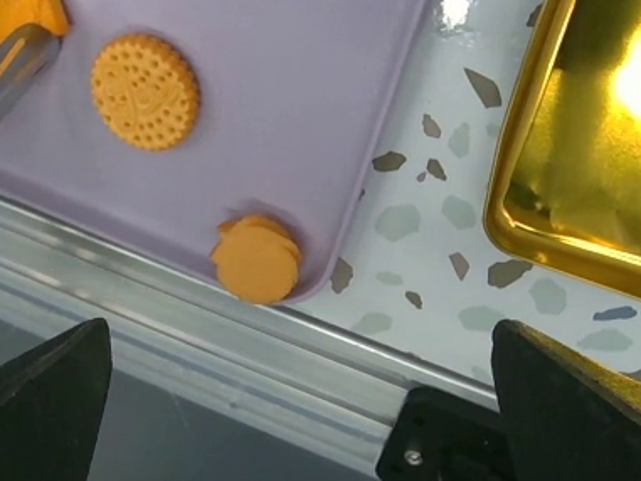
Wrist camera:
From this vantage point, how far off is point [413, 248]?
Depth: 28 cm.
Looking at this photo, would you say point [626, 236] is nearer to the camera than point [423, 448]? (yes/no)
Yes
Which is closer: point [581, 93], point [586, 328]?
Point [581, 93].
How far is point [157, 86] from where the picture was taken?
It's about 27 cm away.
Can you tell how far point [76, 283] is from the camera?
I'd say 36 cm.
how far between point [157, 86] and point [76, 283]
Best guess: 14 cm.
